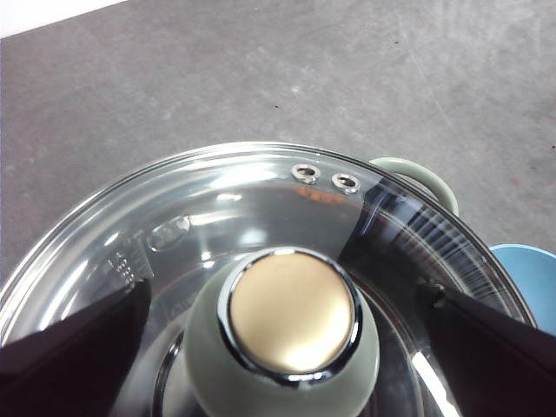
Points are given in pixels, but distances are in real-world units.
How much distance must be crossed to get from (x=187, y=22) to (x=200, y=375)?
530 millimetres

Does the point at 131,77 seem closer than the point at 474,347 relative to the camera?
No

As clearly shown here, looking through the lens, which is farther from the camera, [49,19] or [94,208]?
[49,19]

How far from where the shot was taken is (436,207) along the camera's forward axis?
0.22 m

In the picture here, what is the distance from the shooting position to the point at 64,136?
15.97 inches

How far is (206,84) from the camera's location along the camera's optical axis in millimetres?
470

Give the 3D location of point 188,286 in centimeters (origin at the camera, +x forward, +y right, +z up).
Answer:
(22.1, -5.3, -4.3)

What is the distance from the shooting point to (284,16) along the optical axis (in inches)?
22.50

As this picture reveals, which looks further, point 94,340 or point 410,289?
point 410,289

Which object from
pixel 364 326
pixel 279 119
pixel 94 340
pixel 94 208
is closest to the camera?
pixel 94 340

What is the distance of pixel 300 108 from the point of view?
460 millimetres

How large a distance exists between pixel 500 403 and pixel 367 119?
1.312 ft

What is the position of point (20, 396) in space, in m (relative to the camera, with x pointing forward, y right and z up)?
(0.074, -0.050, -0.036)

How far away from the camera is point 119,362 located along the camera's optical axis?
4.29 inches

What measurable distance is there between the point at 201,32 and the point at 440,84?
0.32 meters

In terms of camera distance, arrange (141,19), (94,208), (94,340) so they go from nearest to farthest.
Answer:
1. (94,340)
2. (94,208)
3. (141,19)

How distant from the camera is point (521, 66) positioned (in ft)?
1.78

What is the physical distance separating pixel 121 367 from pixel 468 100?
504 millimetres

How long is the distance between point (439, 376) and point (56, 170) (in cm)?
36.7

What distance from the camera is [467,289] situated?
19.8 centimetres

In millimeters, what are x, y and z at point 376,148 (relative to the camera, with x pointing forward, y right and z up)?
(434, 101, 67)

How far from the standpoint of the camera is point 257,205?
0.22m

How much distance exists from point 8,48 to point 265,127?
0.34 m

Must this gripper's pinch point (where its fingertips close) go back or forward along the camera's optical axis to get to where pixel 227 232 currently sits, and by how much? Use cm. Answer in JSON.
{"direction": "forward", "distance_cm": 9.0}

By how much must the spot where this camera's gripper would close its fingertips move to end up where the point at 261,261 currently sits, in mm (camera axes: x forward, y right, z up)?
(4, -8, 9)

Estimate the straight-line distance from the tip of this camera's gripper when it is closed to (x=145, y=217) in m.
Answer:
0.10

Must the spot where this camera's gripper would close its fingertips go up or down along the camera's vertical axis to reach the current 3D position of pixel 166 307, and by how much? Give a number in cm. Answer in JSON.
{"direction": "down", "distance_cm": 2.7}
